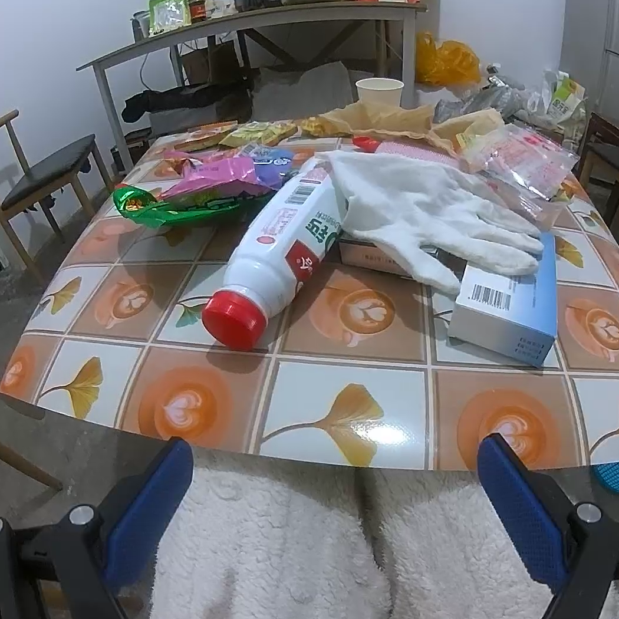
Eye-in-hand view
Q: need width of the bottle seen at (286, 241)
A: about 53 mm
Q: Distance between the green packet seen at (129, 196) and the bottle seen at (286, 241) please
A: about 220 mm
Q: Next: the bottle seen at (286, 241) or the white paper cup seen at (371, 89), which is closer to the camera?
A: the bottle
